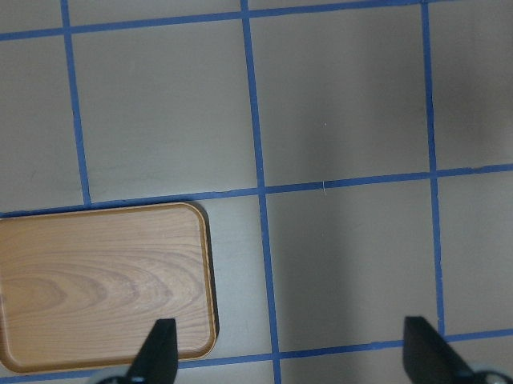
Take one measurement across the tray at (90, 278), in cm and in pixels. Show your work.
Actual span: about 22.1 cm
Opposite edges: (96, 210), (110, 364)
Span in pixels = sqrt((110 - 96)^2 + (364 - 210)^2) = 155 px
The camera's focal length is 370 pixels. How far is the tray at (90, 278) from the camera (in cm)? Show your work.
Distance = focal length * actual span / span in pixels = 370 * 22.1 / 155 = 52.8 cm
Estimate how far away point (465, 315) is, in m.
0.531
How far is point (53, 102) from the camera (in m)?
0.505
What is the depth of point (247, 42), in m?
0.504
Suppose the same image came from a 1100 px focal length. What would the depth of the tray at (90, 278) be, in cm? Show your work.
Distance = focal length * actual span / span in pixels = 1100 * 22.1 / 155 = 156.8 cm
